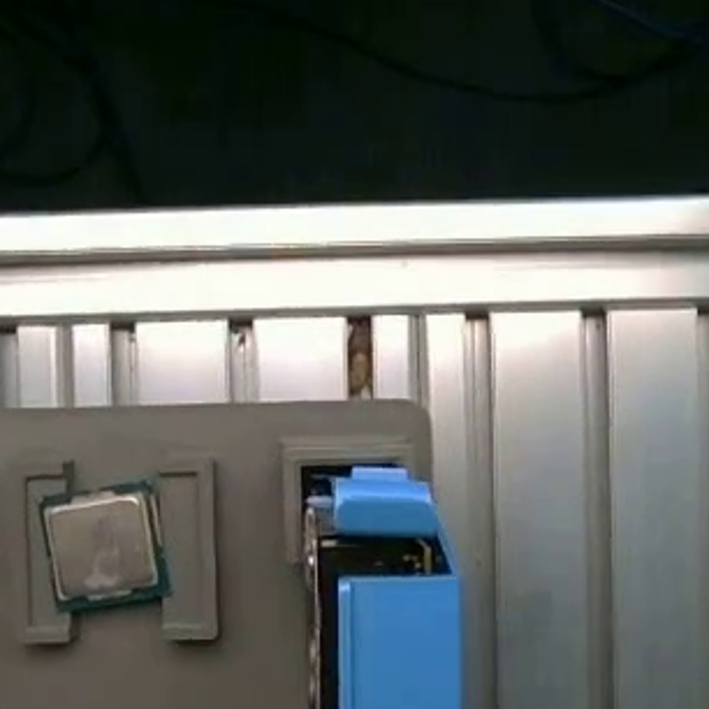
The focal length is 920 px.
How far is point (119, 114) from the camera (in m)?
1.134
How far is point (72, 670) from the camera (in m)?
0.303
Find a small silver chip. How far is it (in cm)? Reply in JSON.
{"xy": [100, 531], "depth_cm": 29.0}
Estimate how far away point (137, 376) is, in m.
0.310
